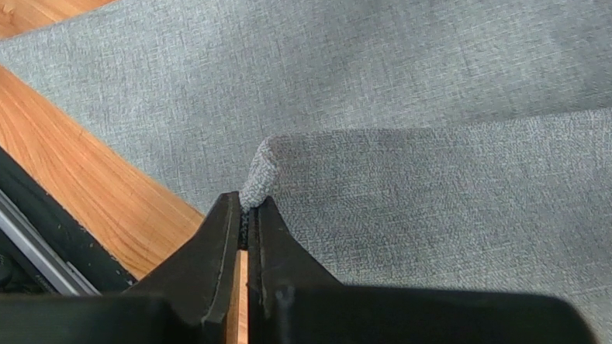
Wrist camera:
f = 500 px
> How much distance separates the camera from the napkin near (262, 178) (centimetres)? A rough figure will do. Don't use digits.
Fourteen centimetres.
> How much distance separates the camera from the surface at (532, 177) (centimetres)? A rough figure will do. Don't use digits.
Twenty-four centimetres.
> How much distance separates the camera from the surface at (28, 265) (centimetres)? A rough figure will do. Don't use digits.
Thirty-five centimetres.
> How much distance separates the camera from the surface at (176, 283) (centimetres)? A rough figure will do. Don't use digits.
Eight centimetres.
> How much distance separates the camera from the surface at (209, 201) (centimetres)? A rough figure will do. Don't use digits.
Thirty-one centimetres.
> How much distance separates the camera from the surface at (47, 153) (centimetres)? A rough figure will do. Don't use digits.
Thirty-six centimetres.
